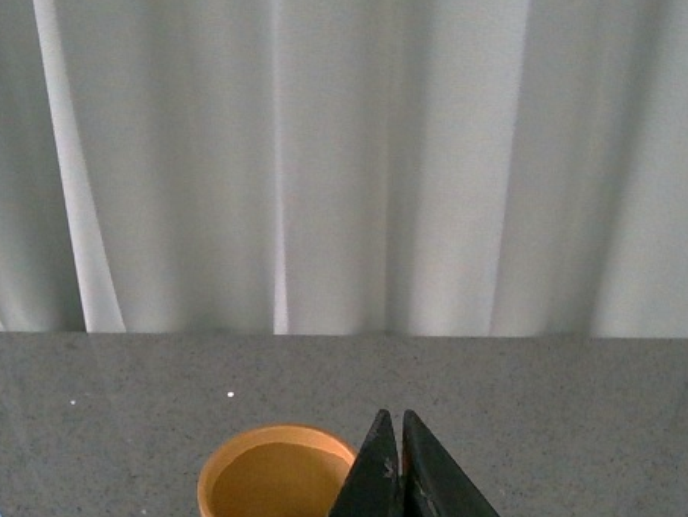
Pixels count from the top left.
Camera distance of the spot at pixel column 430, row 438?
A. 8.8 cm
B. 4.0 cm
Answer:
A
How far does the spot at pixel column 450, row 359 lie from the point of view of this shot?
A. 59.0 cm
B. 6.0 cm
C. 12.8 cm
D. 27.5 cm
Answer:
A
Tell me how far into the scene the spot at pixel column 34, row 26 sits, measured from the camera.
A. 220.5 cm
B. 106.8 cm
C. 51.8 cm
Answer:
C
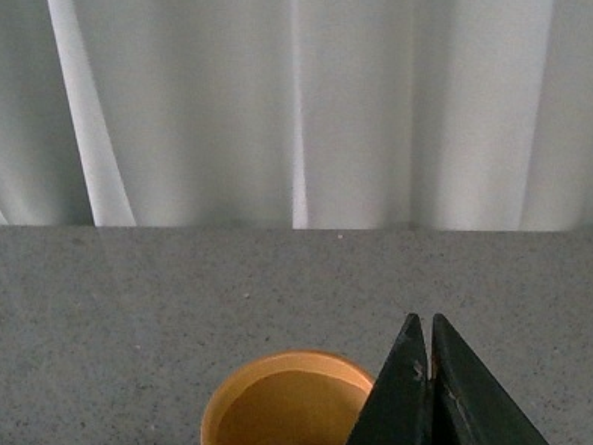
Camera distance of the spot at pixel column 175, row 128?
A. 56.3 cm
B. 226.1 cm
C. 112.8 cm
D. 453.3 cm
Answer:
A
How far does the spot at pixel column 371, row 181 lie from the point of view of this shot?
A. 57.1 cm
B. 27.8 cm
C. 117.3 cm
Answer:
A
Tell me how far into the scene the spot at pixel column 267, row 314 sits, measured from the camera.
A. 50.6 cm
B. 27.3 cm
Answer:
A
